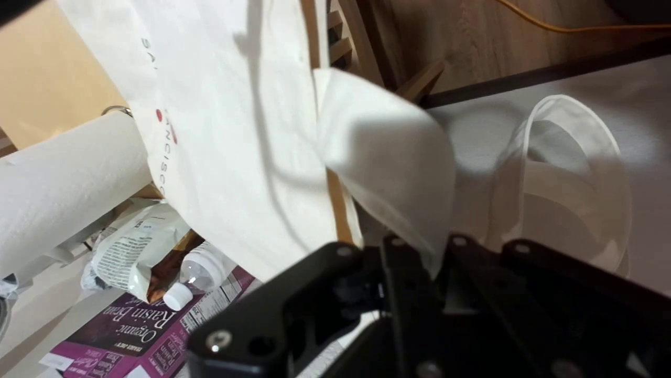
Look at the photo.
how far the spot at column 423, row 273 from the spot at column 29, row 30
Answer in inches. approx. 33.2 inches
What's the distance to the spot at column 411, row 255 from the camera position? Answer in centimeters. approx. 12.0 centimeters
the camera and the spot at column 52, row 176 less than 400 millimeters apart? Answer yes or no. no
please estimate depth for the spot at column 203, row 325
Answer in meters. approx. 0.090 meters
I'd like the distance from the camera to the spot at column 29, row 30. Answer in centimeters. approx. 66.3 centimeters
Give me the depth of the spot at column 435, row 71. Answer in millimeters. approx. 1134 millimeters
